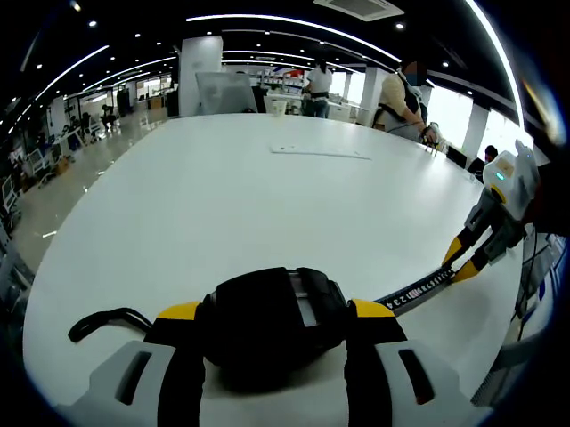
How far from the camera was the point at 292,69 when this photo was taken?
15.752 ft

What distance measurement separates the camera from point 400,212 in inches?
11.97

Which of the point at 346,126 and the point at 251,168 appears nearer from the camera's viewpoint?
the point at 251,168

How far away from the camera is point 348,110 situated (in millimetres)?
3164

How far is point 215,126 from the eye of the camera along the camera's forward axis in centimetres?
63.7

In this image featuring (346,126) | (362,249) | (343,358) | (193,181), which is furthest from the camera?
(346,126)

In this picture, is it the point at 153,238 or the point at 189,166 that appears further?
the point at 189,166

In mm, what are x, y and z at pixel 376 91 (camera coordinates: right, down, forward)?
(2817, -3724, 4131)

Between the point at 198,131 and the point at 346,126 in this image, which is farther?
the point at 346,126

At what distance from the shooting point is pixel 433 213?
0.322 metres

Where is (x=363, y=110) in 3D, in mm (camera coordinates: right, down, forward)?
(2279, -2928, 4235)

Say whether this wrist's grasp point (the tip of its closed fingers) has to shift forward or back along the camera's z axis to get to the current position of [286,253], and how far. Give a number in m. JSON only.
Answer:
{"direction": "forward", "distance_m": 0.094}

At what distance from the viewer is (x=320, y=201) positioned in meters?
0.296

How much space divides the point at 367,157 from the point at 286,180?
1.098ft

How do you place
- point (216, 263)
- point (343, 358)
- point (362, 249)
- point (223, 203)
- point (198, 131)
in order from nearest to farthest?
point (343, 358)
point (216, 263)
point (362, 249)
point (223, 203)
point (198, 131)

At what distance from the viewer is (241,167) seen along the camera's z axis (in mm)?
362

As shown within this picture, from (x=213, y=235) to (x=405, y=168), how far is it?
61.3 cm

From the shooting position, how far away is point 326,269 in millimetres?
196

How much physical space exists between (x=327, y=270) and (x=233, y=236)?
115 millimetres

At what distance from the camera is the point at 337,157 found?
470 millimetres

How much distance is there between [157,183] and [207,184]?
104 mm

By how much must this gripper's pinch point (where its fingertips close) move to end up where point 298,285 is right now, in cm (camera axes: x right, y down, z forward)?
(0.5, -2.8, -3.4)

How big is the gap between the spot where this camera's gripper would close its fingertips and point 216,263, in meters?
0.101

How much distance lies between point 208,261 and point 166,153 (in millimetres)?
379

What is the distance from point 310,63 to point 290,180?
6668mm

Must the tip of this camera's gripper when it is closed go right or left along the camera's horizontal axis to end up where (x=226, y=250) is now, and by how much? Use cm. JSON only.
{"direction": "left", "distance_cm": 6.4}

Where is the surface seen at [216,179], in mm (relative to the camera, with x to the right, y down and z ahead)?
(-114, -68, 319)
